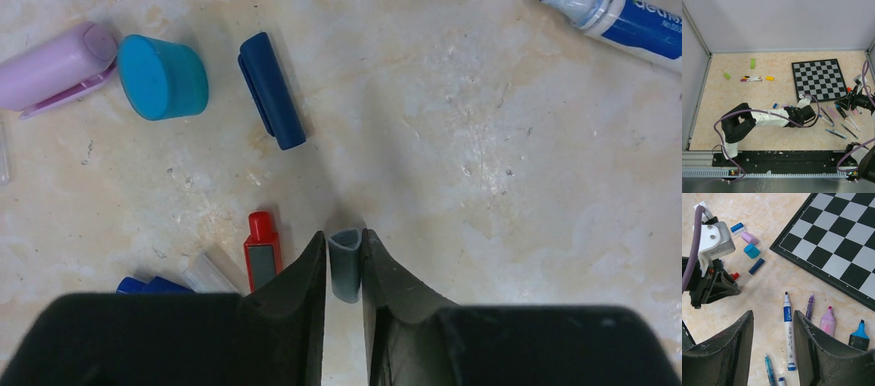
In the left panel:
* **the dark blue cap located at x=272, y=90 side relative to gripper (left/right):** Left.
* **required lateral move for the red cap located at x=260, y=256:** Left.
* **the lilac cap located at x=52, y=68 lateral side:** Left.
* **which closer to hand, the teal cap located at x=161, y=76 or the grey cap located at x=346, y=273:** The grey cap.
